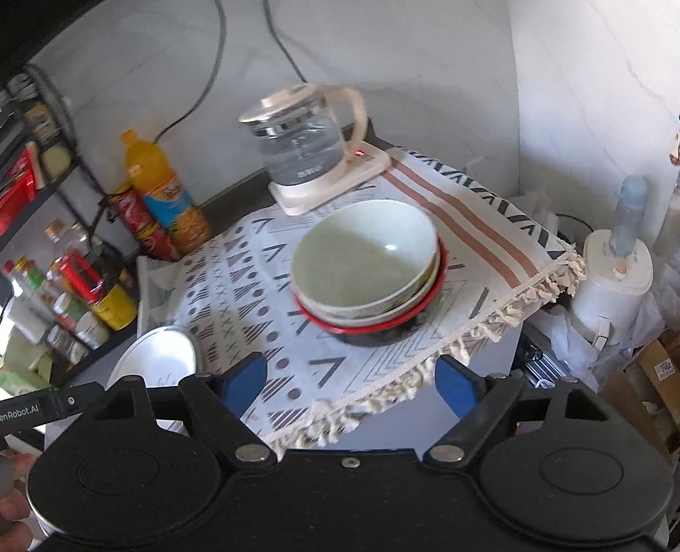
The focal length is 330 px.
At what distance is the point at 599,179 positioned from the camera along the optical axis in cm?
72.8

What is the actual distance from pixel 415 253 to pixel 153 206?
0.49 m

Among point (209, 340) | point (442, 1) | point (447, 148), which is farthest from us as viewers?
point (447, 148)

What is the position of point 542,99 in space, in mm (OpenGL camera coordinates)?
(613, 546, -768)

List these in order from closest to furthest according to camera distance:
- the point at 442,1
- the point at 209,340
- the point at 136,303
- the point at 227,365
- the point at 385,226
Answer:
the point at 385,226 → the point at 227,365 → the point at 209,340 → the point at 136,303 → the point at 442,1

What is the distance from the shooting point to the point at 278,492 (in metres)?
0.05

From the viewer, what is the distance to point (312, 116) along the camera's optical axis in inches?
19.78

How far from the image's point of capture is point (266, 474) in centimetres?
5.1

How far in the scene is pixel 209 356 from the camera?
43.0 centimetres

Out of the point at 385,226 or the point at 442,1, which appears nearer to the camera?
the point at 385,226

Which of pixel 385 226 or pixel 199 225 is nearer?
pixel 385 226

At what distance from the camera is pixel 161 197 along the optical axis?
0.54 metres

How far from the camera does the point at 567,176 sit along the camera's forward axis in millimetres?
854

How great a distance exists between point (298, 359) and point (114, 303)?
1.196 feet

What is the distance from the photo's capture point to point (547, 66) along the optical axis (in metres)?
0.67

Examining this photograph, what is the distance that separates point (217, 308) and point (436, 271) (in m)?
0.34

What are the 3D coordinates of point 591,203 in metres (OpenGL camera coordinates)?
(0.793, 0.232, -0.810)

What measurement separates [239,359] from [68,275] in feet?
1.13

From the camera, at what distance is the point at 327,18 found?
535 millimetres

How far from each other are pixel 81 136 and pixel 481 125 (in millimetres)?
1040

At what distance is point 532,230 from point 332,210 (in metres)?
0.33

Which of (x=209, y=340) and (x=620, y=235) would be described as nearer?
(x=209, y=340)

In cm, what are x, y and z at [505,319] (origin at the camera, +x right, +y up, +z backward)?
(19.3, -5.1, -35.2)
